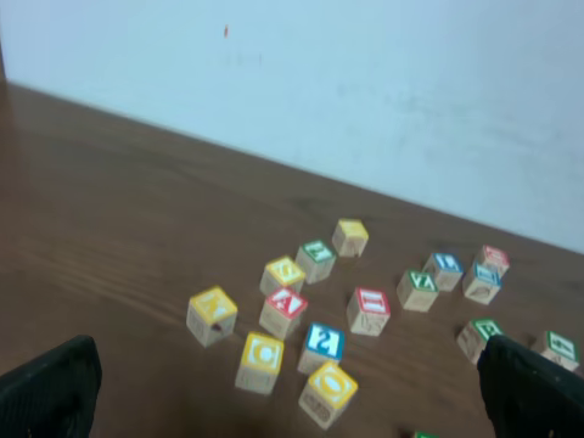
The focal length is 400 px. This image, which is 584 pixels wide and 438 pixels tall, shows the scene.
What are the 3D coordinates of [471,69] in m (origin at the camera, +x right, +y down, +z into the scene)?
(0.235, -0.196, 0.520)

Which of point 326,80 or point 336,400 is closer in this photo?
point 336,400

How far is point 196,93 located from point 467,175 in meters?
0.43

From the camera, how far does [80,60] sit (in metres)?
0.59

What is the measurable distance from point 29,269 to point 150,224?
12.4 cm

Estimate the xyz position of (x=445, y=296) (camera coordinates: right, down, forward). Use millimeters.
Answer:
(178, 90, 461)

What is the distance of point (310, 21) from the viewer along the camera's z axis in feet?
1.70

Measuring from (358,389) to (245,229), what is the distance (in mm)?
221

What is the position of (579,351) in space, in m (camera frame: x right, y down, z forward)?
(0.320, 0.147, 0.441)

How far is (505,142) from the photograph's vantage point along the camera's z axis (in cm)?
56.3

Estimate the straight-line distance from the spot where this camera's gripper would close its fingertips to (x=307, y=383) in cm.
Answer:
21.7

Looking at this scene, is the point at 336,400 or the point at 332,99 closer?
the point at 336,400

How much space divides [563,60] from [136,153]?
0.57 m

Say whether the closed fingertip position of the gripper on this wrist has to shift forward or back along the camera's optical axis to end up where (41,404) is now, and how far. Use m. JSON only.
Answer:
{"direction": "back", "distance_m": 0.022}

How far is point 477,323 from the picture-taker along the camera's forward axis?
1.282ft

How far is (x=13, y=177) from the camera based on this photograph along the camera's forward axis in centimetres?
44.1

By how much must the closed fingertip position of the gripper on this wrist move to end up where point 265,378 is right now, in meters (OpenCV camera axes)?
(-0.017, 0.086, 0.199)

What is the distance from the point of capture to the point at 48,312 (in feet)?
1.03

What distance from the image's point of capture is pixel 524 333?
1.450 ft

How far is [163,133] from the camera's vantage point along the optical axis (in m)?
0.62

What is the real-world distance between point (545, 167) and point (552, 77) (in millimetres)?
129

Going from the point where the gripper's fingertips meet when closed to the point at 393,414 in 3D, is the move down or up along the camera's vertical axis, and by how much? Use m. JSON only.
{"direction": "down", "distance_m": 0.125}

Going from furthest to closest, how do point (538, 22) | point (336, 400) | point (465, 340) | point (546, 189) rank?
1. point (546, 189)
2. point (538, 22)
3. point (465, 340)
4. point (336, 400)

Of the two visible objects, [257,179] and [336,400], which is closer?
[336,400]

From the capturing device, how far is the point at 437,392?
0.35 m

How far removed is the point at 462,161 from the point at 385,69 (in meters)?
0.18

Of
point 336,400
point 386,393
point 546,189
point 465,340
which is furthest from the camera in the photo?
point 546,189
